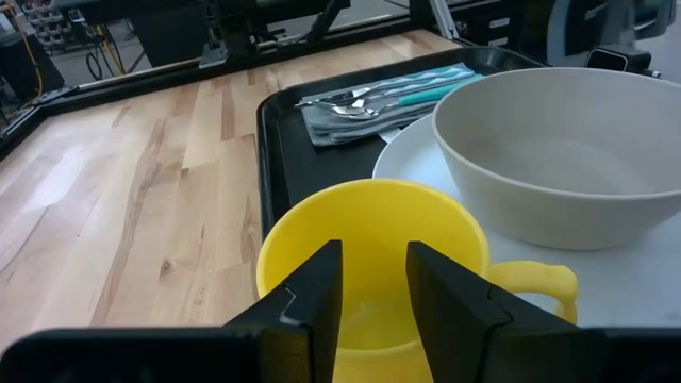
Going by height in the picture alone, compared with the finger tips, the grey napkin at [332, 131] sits higher.
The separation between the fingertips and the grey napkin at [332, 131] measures 12 inches.
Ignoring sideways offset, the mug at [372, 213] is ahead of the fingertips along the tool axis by 3 inches.
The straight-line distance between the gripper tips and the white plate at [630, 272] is 7 inches.
